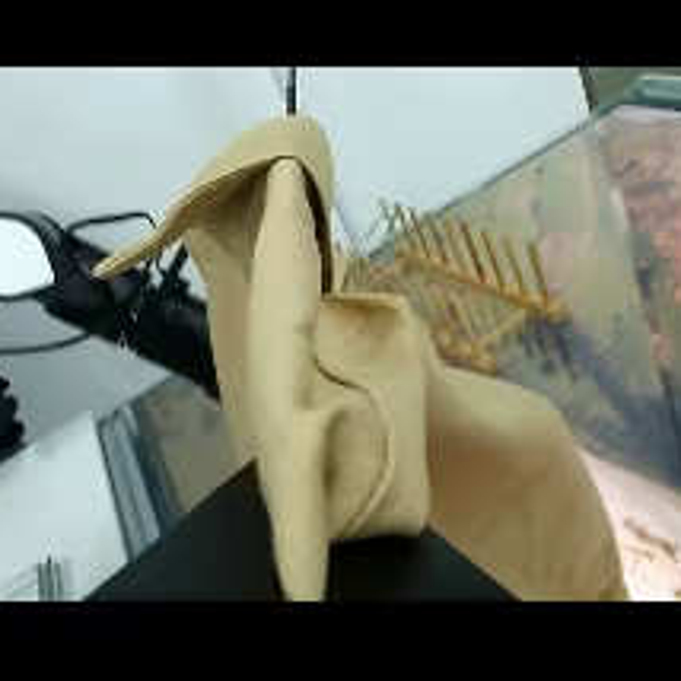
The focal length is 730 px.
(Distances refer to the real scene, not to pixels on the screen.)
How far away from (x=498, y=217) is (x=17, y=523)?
0.761 meters

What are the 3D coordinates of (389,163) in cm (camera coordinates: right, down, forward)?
(7.2, -25.9, 108.8)

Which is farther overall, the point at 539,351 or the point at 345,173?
the point at 345,173

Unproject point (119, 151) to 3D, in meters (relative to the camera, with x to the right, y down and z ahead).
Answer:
(-0.299, -0.256, 0.980)

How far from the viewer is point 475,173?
3.728 feet

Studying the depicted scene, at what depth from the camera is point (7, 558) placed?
859 mm

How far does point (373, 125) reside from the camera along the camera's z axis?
1058 millimetres

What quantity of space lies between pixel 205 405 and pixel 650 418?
0.558 m

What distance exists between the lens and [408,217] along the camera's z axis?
3.584 feet

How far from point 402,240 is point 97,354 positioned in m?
0.484

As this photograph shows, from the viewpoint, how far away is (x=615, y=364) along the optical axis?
27.99 inches

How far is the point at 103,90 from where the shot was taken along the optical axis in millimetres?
945

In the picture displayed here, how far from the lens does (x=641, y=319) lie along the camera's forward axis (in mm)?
747

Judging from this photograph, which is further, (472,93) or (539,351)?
(472,93)

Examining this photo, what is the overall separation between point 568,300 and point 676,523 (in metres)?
0.315

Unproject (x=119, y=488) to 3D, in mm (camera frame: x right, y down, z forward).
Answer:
(-276, 185, 890)

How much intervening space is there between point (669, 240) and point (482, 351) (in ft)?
0.792

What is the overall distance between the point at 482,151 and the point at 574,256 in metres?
0.314

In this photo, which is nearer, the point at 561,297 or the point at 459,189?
the point at 561,297

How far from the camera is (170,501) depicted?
830 millimetres

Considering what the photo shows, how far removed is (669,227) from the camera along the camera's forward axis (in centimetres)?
85.1
